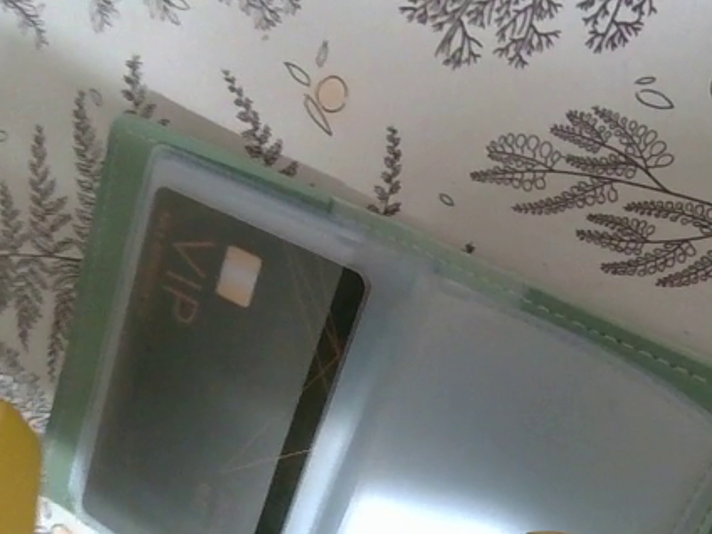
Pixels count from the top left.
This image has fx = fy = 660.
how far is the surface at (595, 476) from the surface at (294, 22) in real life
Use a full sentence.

Taking depth into account, the surface at (294, 22) and the surface at (595, 476) are 10.8 centimetres apart.

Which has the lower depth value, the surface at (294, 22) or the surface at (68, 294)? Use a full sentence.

In this photo, of the surface at (294, 22) and the surface at (68, 294), the one closer to the camera is the surface at (294, 22).

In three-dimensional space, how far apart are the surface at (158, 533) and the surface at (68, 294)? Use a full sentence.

In the real scene, the surface at (158, 533) and the surface at (68, 294) are separated by 6.8 centimetres, point to point.

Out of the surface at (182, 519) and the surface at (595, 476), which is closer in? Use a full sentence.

Measured from the camera, the closer of the surface at (182, 519) and the surface at (595, 476) is the surface at (595, 476).

